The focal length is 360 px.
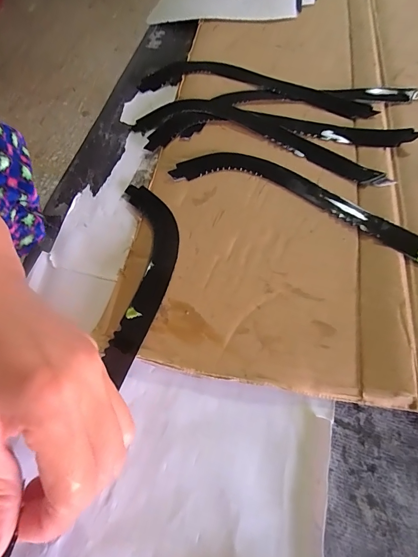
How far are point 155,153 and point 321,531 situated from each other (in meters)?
0.278

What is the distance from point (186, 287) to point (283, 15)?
13.83 inches

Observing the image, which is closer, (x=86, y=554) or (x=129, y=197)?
(x=86, y=554)

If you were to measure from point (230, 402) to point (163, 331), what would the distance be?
5.8 centimetres

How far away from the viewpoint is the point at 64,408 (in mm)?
134

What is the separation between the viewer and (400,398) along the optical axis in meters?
0.214

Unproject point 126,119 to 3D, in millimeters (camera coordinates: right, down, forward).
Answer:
(-78, -149, 329)

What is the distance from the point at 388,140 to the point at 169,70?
218 mm

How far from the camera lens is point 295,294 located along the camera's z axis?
0.245 metres

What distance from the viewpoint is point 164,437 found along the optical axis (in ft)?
0.678

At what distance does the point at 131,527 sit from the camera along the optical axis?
0.187m

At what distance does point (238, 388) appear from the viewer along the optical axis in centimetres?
22.2

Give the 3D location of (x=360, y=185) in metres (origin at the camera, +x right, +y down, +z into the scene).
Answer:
(0.116, -0.073, 0.289)

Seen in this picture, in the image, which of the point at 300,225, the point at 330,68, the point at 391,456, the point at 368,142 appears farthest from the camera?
the point at 330,68

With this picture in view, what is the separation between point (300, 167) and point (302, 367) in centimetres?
16.1

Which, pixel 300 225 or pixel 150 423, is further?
pixel 300 225

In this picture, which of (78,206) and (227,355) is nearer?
(227,355)

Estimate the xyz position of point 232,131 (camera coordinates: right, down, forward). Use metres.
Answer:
(0.019, -0.128, 0.313)

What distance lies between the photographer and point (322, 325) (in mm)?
234

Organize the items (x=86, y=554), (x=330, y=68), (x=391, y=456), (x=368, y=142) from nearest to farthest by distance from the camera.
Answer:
1. (x=86, y=554)
2. (x=391, y=456)
3. (x=368, y=142)
4. (x=330, y=68)

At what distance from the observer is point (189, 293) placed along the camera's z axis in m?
0.240

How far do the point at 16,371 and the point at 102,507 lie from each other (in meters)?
0.102

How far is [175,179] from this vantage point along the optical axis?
28.6cm
